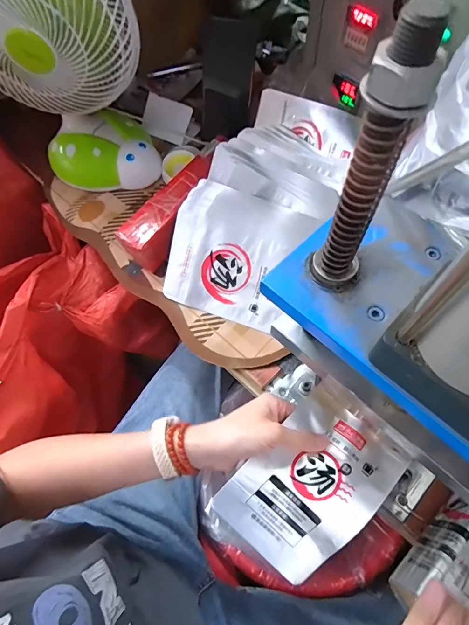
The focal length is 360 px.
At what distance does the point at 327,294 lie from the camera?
228 millimetres

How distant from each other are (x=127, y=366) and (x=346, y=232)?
2.235ft

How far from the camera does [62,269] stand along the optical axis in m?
0.62

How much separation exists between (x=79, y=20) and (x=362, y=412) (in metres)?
0.50

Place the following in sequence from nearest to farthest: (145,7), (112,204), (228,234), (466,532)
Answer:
(466,532) → (228,234) → (112,204) → (145,7)

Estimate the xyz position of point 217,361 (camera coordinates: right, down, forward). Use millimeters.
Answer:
(-22, 64, 459)

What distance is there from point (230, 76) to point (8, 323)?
58.0 centimetres

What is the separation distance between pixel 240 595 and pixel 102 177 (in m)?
0.64

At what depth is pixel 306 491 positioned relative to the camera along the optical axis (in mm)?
326

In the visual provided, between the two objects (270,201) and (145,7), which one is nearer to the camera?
(270,201)

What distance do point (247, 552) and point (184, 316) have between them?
14.15 inches

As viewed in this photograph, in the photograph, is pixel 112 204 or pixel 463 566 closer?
pixel 463 566

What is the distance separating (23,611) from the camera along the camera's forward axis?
0.689 feet

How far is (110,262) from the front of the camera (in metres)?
0.56

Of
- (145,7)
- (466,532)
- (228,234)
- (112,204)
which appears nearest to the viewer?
(466,532)

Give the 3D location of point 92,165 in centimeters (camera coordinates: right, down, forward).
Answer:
(-21.7, -22.3, 57.3)

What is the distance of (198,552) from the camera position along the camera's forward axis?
47.6cm

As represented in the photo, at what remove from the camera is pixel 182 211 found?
0.47 m

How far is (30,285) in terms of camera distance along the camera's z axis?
561mm

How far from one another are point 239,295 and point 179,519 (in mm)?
317

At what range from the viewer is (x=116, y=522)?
0.46 m

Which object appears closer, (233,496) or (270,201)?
(233,496)

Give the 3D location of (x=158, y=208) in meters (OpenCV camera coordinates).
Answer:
(-0.102, -0.139, 0.498)
